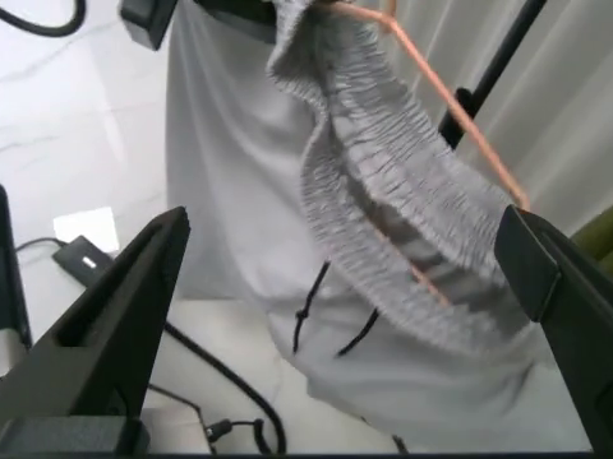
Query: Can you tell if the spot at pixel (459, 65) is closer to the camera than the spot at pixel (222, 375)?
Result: No
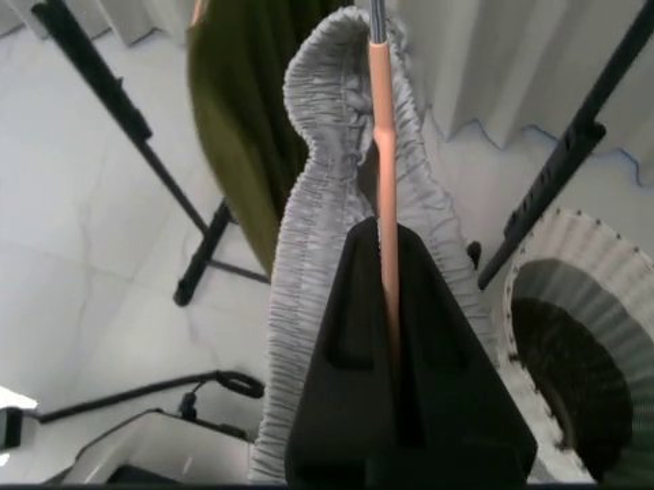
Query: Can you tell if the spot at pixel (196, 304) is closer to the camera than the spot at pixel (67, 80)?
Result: Yes
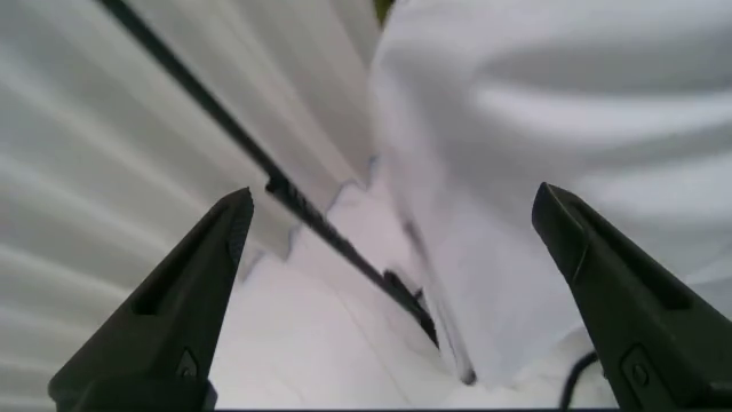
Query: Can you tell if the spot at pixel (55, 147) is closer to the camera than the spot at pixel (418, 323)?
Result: Yes
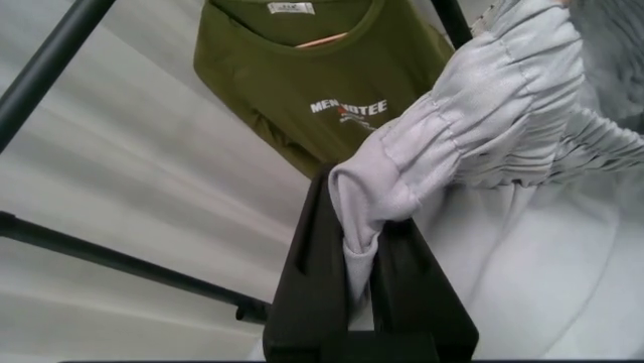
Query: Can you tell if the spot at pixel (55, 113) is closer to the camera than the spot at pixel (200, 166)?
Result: Yes
